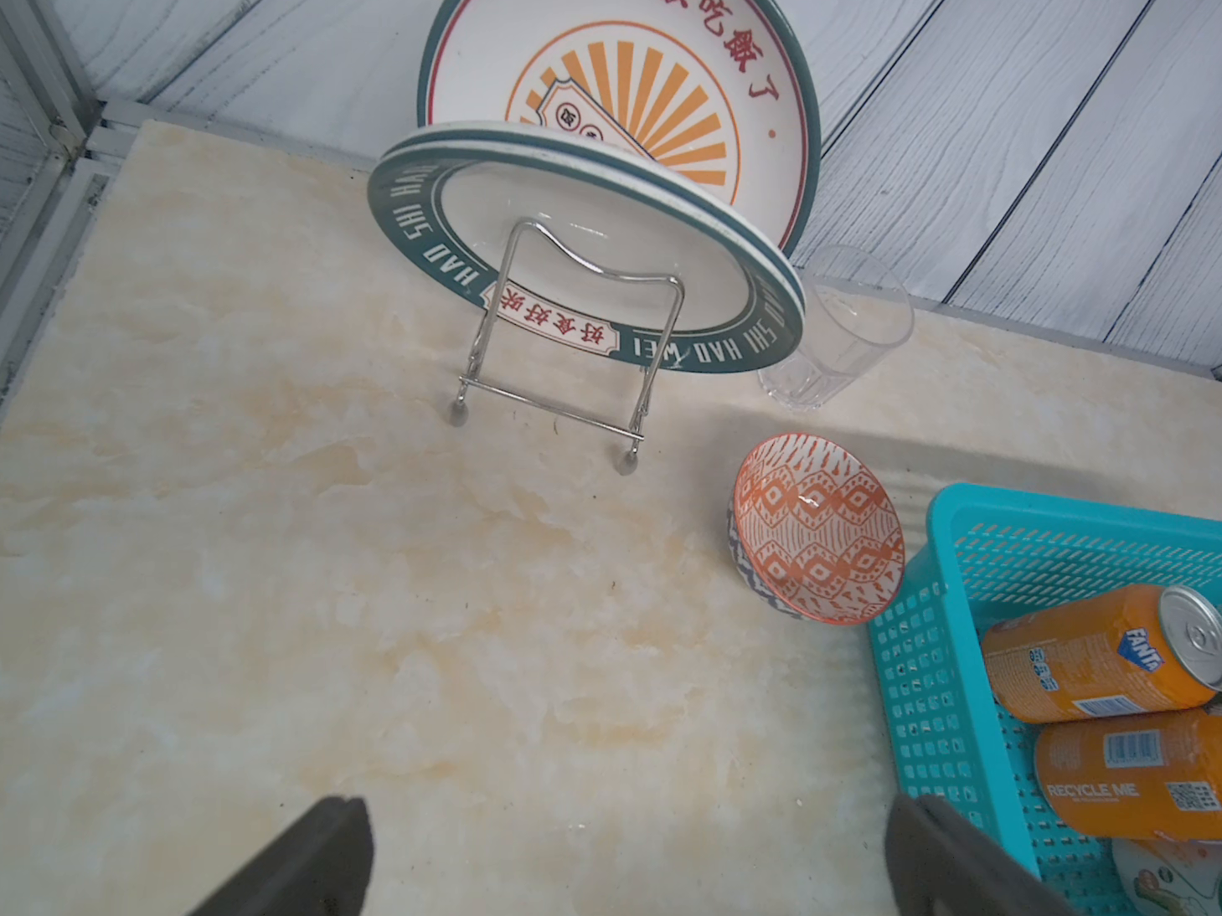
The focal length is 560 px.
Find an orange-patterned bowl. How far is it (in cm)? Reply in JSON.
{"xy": [813, 523], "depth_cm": 38.2}
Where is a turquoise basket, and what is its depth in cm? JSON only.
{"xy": [1020, 552], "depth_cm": 35.3}
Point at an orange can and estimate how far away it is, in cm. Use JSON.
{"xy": [1137, 649], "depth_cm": 30.0}
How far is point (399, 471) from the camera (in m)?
0.33
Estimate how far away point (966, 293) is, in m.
0.56
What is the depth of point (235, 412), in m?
0.31
